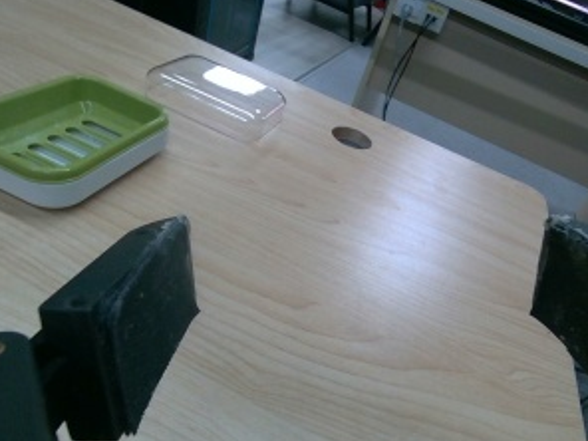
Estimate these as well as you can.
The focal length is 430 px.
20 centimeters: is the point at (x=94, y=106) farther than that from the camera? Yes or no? yes
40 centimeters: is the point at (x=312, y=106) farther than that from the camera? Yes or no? yes
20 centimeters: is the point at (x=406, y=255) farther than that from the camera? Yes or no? yes
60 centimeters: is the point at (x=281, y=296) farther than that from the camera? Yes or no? no
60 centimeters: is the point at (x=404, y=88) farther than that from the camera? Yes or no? yes
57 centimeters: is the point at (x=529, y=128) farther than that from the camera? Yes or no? yes
